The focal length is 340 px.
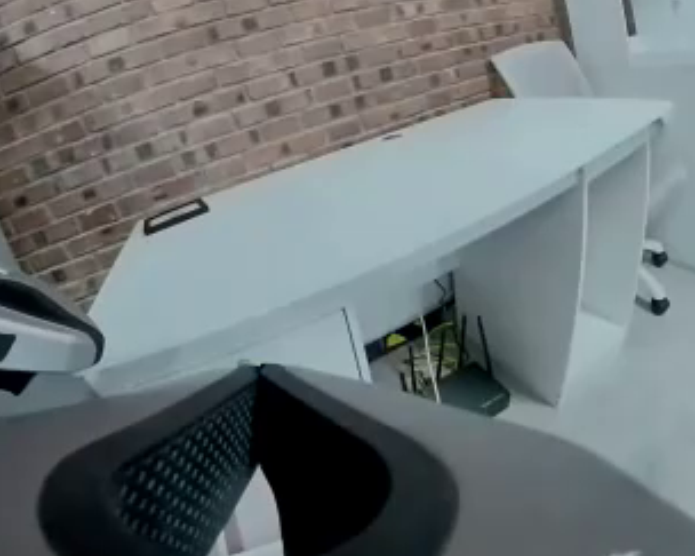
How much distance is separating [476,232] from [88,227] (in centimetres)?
89.7

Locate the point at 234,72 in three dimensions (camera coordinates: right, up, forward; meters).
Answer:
(-0.274, 0.521, 0.739)

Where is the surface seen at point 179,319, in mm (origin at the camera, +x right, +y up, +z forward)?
(-188, -53, 367)

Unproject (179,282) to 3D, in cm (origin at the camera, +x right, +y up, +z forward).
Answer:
(-23.2, -1.3, 44.8)

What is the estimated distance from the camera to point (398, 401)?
92mm

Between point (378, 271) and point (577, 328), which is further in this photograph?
point (577, 328)

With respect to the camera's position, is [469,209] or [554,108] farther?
[554,108]

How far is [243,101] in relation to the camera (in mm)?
782

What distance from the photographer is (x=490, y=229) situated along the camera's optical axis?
547mm

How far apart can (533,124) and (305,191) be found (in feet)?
1.800

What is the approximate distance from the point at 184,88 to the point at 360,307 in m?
0.830

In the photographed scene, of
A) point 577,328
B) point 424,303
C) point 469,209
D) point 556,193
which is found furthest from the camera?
point 424,303

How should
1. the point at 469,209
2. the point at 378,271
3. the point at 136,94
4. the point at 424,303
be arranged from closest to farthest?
the point at 378,271 → the point at 469,209 → the point at 136,94 → the point at 424,303

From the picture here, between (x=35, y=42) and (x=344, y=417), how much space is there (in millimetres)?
1017

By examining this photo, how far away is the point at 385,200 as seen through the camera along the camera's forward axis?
0.553 meters

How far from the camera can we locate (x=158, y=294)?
42.7 cm

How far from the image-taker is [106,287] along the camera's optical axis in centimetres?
47.4

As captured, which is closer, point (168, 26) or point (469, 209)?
point (469, 209)

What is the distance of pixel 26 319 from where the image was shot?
0.149 m

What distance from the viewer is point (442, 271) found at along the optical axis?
109.4cm

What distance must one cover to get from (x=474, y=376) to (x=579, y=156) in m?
0.734

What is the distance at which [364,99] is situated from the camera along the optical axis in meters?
0.926

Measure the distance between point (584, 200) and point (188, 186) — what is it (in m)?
0.900
